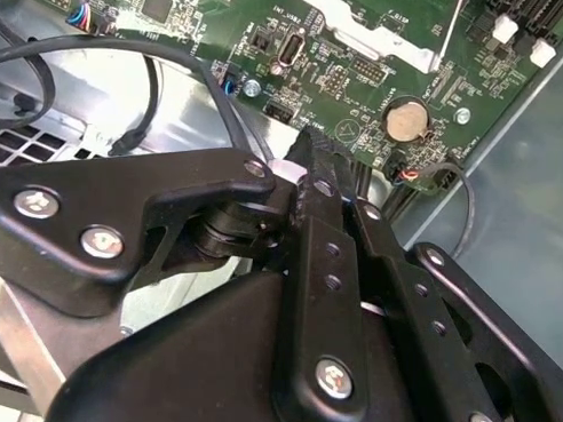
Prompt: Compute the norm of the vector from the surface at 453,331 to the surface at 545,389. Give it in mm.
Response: around 22 mm

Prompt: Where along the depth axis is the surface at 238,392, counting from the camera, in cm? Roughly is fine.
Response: around 6 cm

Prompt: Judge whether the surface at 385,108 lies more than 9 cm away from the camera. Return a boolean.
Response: true

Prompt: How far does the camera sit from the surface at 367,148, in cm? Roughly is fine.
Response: around 22 cm

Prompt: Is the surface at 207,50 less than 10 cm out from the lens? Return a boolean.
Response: false

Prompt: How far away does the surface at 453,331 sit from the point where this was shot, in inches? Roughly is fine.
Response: around 3 in

